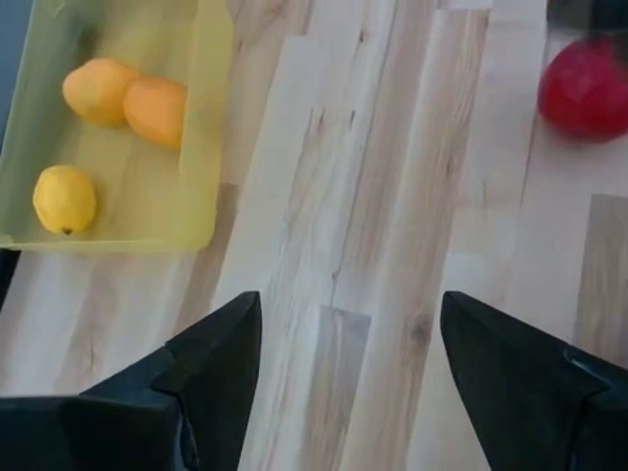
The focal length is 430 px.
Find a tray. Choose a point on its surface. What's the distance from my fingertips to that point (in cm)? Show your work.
Where the fingertips would meet: pixel (352, 314), depth ≈ 11.0 cm
Tray: pixel (168, 37), depth ≈ 43.4 cm
Forward = object depth - fingertip depth = 43.4 - 11.0 = 32.4 cm
Right of the fingertips ≈ -15.9 cm
Down from the fingertips ≈ -22.8 cm
Total distance = √(forward² + right² + down²) = √(32.4² + (-15.9)² + (-22.8)²) = 42.7 cm
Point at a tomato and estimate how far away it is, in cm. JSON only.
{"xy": [594, 90], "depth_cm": 24.7}
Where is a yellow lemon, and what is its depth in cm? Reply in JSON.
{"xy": [66, 194], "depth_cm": 37.4}
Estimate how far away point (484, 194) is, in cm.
31.0
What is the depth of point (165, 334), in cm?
35.9
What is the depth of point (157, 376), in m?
0.064
